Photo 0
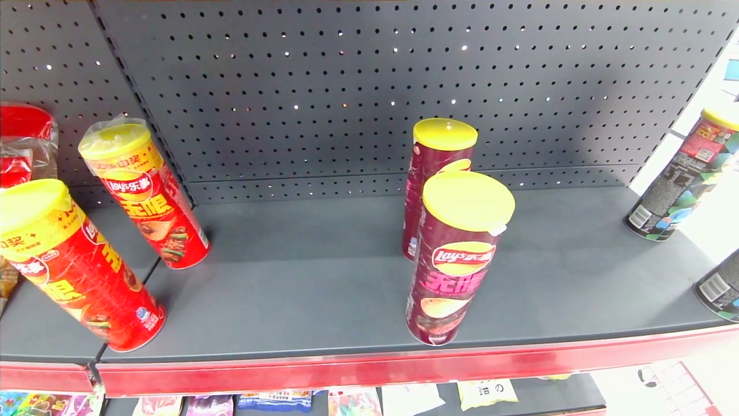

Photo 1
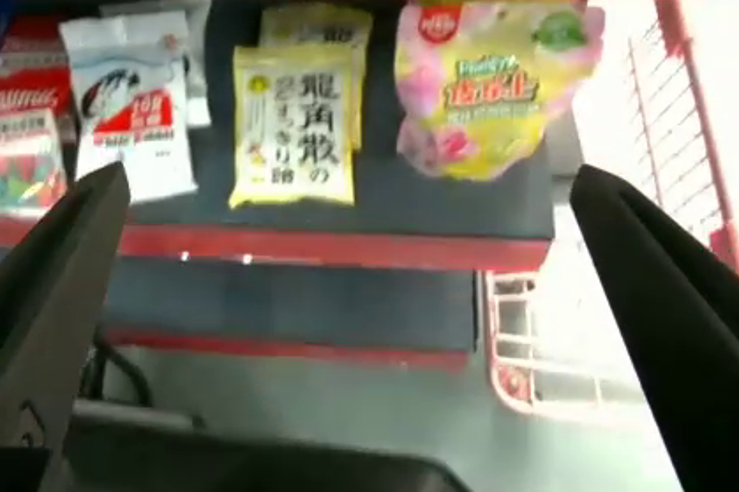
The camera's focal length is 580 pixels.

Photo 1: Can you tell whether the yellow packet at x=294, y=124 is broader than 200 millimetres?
no
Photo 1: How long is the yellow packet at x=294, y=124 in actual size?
Around 178 millimetres, longest side.
